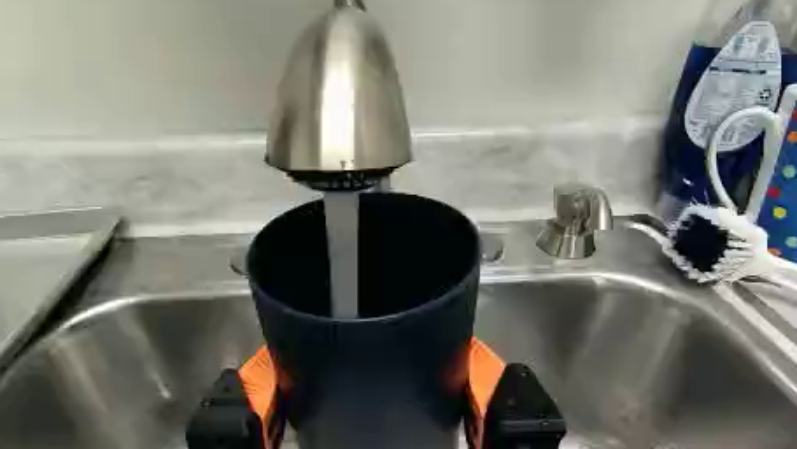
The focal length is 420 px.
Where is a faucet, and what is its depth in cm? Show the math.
Pixel: (582, 206)
Edge pixels: (566, 256), (590, 186)
Size in the image = √((590 - 566)² + (256 - 186)²) = 74 px
Physical size ≈ 6.6 cm
Distance from the camera = focal length × physical size / size in the image = 420 × 6.6 / 74 = 37.5 cm
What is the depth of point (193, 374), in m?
0.382
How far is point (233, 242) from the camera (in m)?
0.436
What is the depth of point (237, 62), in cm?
39.8
